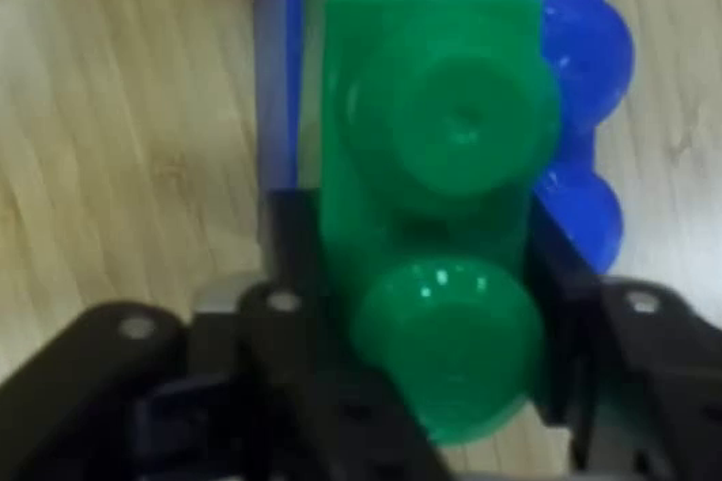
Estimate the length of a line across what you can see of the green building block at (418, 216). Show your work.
Real size ≈ 2.9 cm
Edges: (318, 218), (529, 214)
Size in pixels = √((529 − 318)² + (218 − 214)²) = 211 px
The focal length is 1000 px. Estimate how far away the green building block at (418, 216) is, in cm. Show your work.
Depth = focal length × real size / size in pixels = 1000 × 2.9 / 211 = 13.7 cm
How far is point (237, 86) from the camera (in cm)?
22.5
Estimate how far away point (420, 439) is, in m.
0.09
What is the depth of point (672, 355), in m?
0.11
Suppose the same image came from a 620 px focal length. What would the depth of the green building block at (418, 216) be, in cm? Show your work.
Depth = focal length × real size / size in pixels = 620 × 2.9 / 211 = 8.5 cm
